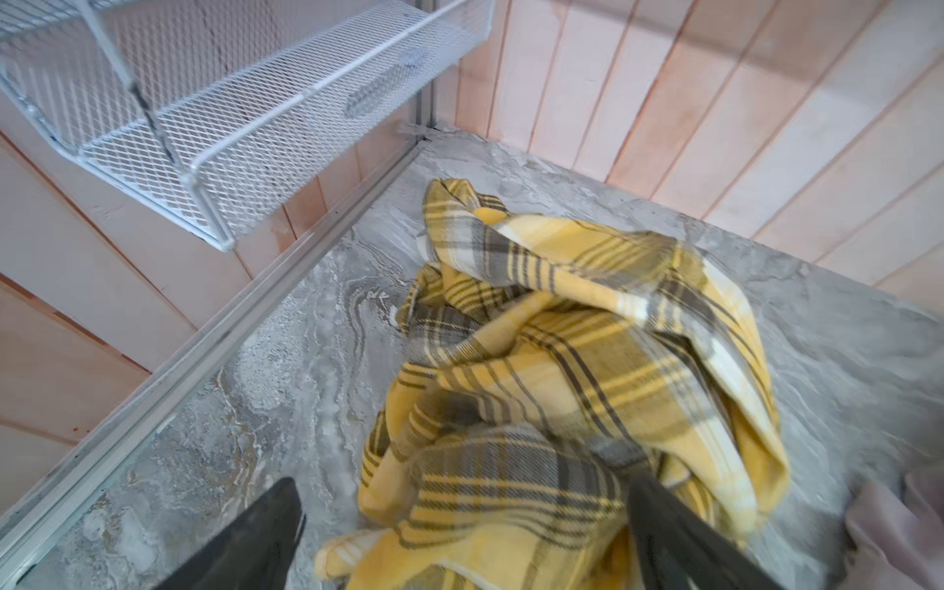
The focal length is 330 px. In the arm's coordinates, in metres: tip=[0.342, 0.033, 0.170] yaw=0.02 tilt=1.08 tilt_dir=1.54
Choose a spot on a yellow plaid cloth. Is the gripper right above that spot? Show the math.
Yellow plaid cloth: at (585, 367)
Where the gripper would land: (447, 516)
Error right in the image ≈ 0.071 m
Error up in the image ≈ 0.061 m
Image right, in the arm's axes = (cos(yaw), sin(yaw)) = (cos(0.02), sin(0.02)) = (1.000, 0.020)
Image up, in the arm's axes = (-sin(yaw), cos(yaw)) = (-0.020, 1.000)
Move = error right · image right + error up · image up = 0.071 · (1.000, 0.020) + 0.061 · (-0.020, 1.000) = (0.070, 0.062) m
Target = tip + move = (0.342, 0.033) + (0.070, 0.062) = (0.412, 0.095) m
Length of the move = √(0.070² + 0.062²) = 0.094 m
Lined up (within 0.02 m)? 0.094 ≥ 0.02, so no
